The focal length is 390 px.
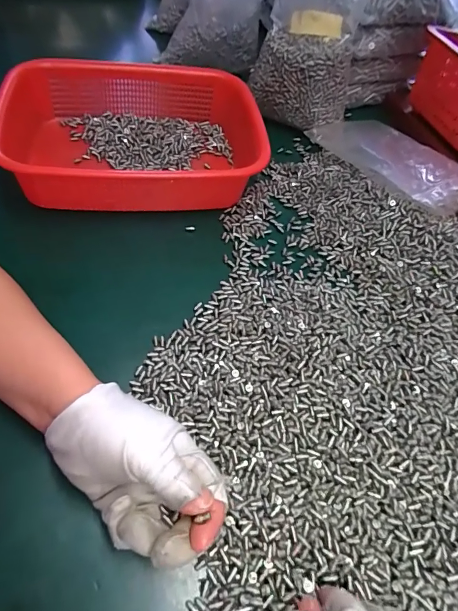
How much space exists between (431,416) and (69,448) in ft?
0.938

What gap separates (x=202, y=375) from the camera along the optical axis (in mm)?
343

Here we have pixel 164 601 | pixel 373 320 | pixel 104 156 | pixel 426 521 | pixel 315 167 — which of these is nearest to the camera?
pixel 164 601

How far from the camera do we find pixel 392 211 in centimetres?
45.9

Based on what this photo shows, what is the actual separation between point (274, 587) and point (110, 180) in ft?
1.147

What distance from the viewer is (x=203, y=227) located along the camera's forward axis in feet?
1.443

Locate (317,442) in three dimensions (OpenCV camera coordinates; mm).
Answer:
(67, 105, 320)

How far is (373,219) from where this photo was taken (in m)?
0.460

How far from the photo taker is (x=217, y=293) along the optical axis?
394 millimetres

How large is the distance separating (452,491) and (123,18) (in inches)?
36.86

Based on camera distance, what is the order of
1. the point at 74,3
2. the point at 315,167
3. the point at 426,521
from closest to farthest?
1. the point at 426,521
2. the point at 315,167
3. the point at 74,3

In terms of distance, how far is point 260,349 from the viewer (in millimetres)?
366

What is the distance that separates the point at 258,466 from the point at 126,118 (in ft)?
1.427

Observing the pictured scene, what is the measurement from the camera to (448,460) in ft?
1.111

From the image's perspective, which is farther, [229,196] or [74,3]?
[74,3]

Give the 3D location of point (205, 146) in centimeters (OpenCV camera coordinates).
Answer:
(-3.2, -20.9, 50.1)

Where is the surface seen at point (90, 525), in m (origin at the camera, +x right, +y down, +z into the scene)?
(-0.098, 0.153, 0.282)

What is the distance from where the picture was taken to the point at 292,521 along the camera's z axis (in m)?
0.295

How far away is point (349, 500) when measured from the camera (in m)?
0.310

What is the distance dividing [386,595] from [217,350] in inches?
8.06

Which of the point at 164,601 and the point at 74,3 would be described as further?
the point at 74,3

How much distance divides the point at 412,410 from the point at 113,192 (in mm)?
339

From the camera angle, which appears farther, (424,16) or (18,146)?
(424,16)
